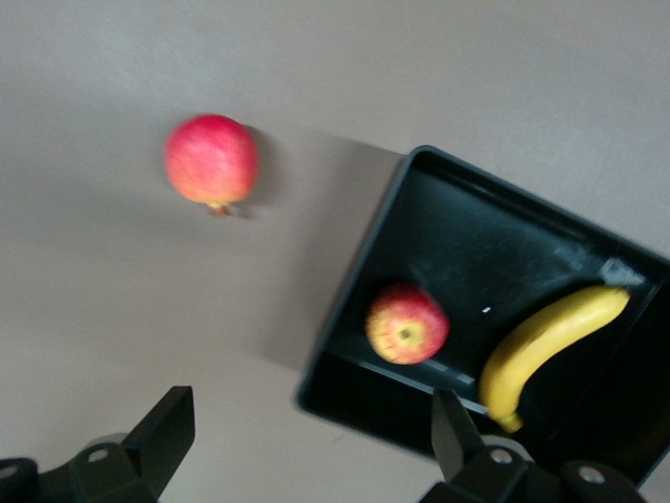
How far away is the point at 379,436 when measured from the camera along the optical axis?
366 mm

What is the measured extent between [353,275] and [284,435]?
267mm

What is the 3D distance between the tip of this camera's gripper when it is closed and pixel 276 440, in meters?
0.358

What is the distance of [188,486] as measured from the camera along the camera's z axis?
19.76 inches

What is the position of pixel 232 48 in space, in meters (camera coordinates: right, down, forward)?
(-0.095, -0.187, 0.363)

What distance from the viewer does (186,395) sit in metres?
0.145

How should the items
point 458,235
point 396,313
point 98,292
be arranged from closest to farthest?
point 396,313
point 458,235
point 98,292

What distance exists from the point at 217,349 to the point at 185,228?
137 millimetres

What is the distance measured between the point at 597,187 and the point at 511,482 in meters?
0.381

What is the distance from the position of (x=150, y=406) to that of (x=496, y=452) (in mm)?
466

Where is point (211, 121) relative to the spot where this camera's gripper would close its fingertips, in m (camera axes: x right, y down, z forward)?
(-0.093, -0.172, 0.166)

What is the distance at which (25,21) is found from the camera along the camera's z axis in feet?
1.185

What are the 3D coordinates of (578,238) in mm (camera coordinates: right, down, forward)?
(239, -18, 402)

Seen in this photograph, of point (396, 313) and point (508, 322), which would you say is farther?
point (508, 322)

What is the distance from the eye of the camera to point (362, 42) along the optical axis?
0.359m

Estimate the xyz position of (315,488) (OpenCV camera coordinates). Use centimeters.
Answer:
(-2.8, 28.8, 49.8)

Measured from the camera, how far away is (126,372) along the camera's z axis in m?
0.459

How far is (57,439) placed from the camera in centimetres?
48.7

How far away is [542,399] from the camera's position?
1.487 ft

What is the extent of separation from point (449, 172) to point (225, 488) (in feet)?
1.504

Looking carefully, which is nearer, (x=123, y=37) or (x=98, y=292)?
(x=123, y=37)

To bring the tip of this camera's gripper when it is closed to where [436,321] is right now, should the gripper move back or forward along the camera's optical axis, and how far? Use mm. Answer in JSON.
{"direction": "forward", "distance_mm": 197}

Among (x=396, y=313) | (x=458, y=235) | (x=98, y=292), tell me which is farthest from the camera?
(x=98, y=292)

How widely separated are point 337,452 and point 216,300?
23.3 centimetres

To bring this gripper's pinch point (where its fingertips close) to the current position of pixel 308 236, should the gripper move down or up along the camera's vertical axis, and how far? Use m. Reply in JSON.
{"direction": "up", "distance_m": 0.082}

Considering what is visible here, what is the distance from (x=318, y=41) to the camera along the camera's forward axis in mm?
360
